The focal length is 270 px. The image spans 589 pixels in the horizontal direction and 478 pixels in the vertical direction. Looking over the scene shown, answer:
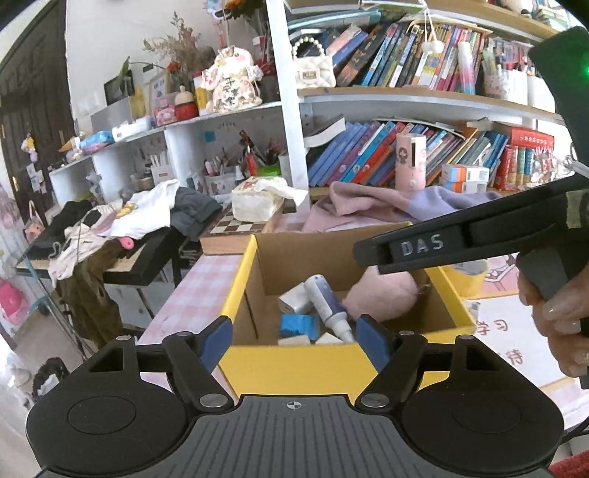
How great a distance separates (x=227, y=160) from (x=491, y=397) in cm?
100.5

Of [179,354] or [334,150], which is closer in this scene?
[179,354]

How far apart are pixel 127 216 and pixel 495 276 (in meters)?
0.89

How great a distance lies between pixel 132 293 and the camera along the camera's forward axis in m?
1.14

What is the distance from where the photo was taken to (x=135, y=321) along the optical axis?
4.082 ft

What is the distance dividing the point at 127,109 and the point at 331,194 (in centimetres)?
94.2

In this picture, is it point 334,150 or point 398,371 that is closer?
point 398,371

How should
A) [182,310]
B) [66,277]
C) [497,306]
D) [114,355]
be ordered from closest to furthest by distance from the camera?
[114,355]
[497,306]
[182,310]
[66,277]

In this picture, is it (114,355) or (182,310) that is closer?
(114,355)

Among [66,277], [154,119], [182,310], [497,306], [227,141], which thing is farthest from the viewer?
[227,141]

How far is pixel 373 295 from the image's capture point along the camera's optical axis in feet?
1.05

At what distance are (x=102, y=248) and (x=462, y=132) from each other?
109.6 cm

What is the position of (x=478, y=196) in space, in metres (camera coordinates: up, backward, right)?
(0.155, -0.607, 0.487)

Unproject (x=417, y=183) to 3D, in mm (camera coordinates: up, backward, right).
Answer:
(185, -655, 319)

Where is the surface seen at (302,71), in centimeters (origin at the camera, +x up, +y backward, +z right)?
(45.0, -57.2, 1.5)

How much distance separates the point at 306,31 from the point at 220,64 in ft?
0.76

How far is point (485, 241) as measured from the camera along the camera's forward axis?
0.08 m

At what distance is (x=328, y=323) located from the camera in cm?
35.1

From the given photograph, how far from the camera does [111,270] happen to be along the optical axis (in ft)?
1.92

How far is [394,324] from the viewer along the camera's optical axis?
0.35m

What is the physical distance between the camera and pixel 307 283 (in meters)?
0.39

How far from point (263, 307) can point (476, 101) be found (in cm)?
72.4

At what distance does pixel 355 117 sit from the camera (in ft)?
2.69
